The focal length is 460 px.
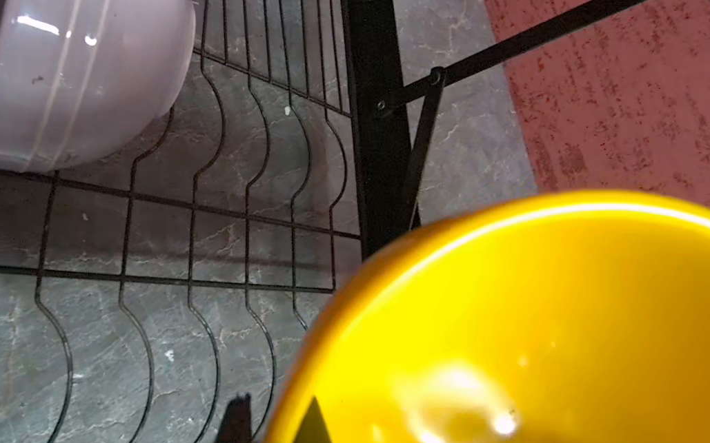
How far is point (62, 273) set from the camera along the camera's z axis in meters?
0.187

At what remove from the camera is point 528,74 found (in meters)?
0.750

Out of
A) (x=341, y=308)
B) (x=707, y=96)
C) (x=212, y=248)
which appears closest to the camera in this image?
(x=341, y=308)

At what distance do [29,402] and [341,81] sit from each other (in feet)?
1.006

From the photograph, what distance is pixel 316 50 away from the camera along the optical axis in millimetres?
375

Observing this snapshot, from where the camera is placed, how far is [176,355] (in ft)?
0.790

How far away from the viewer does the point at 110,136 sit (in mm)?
143

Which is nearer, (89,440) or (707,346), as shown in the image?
(707,346)

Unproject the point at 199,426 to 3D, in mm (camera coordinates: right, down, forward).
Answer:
(-82, 99, 245)

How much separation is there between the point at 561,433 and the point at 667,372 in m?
0.033

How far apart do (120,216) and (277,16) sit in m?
0.201

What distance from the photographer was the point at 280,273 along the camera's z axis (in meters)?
0.304

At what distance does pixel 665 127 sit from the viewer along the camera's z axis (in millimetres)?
662

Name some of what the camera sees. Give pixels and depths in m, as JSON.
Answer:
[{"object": "lilac bowl", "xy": [85, 11], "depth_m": 0.114}]

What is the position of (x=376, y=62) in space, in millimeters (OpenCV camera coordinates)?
(14, -113, 348)

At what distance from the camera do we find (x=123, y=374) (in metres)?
0.218

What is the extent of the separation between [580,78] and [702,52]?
0.419ft

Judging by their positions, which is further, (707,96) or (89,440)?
(707,96)
